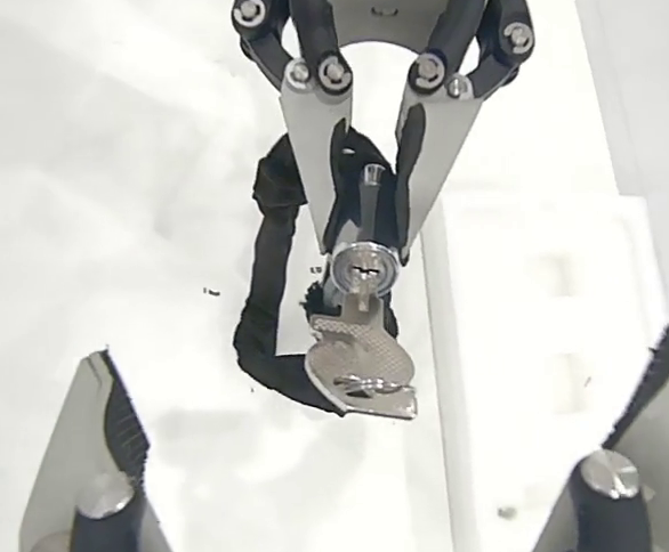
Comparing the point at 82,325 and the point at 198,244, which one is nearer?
the point at 82,325

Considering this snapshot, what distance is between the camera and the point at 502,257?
44.5cm

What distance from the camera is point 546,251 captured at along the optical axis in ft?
1.505

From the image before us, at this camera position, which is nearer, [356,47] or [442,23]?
[442,23]

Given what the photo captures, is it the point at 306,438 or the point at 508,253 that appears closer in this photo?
the point at 306,438

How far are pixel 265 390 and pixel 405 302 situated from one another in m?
0.136

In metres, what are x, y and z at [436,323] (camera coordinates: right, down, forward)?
(0.082, 0.039, 0.440)

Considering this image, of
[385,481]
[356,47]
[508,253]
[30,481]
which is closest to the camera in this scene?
[30,481]

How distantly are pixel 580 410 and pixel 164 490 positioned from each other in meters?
0.331

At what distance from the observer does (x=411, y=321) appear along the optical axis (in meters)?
0.448

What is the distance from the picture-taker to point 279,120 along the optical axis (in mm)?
469

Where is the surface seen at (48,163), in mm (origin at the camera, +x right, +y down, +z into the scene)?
(-209, -81, 418)

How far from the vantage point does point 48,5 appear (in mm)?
451

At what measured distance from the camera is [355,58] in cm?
50.2

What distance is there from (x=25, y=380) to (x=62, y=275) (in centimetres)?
7.7

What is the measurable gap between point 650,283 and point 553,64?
0.800 feet

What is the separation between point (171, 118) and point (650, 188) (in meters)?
1.274

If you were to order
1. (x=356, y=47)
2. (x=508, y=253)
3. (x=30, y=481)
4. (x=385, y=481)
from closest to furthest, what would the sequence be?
(x=30, y=481) < (x=385, y=481) < (x=508, y=253) < (x=356, y=47)

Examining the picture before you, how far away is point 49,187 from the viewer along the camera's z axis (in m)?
0.413

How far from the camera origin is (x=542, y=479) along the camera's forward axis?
40.6cm

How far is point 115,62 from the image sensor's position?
17.77 inches

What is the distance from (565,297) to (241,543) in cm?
32.7

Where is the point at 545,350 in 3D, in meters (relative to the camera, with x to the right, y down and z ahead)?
(0.173, 0.062, 0.436)
